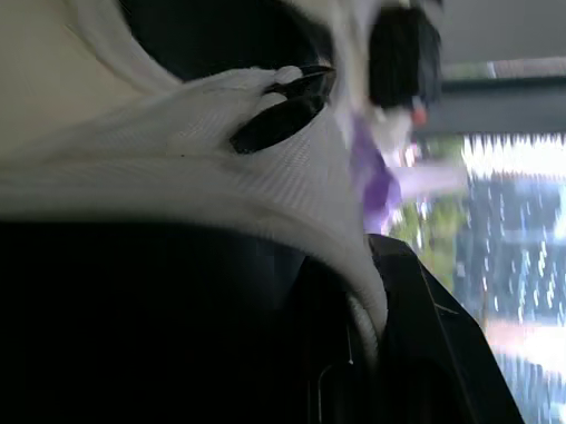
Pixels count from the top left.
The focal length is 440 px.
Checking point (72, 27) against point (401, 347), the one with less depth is point (401, 347).
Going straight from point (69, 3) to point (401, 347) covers 0.17 m.
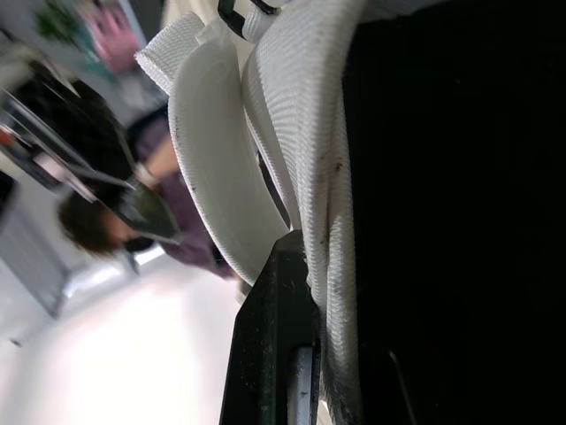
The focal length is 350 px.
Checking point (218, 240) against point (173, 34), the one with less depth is point (218, 240).
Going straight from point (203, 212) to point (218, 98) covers 0.03 m.
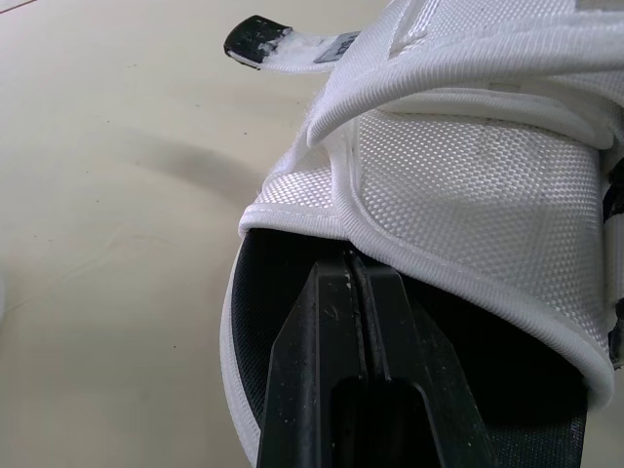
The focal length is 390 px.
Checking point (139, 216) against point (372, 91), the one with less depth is point (372, 91).
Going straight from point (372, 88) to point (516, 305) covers 0.05 m.
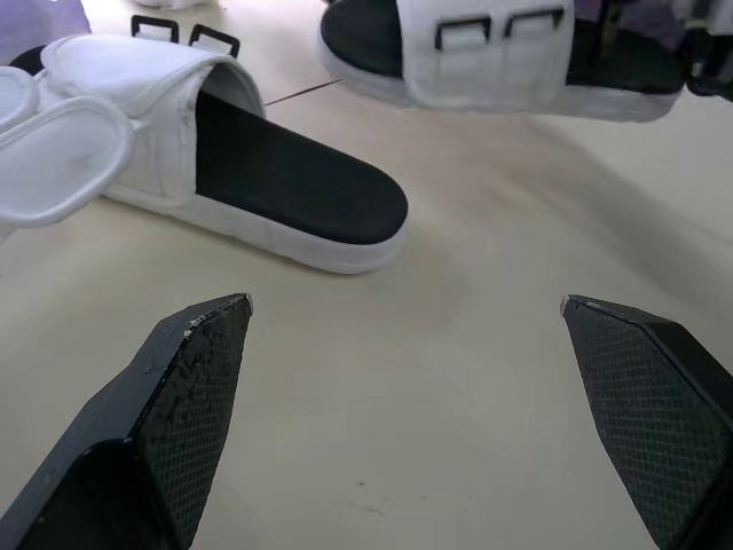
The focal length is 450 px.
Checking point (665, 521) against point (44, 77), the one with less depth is point (665, 521).
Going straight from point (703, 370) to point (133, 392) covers 0.08 m.
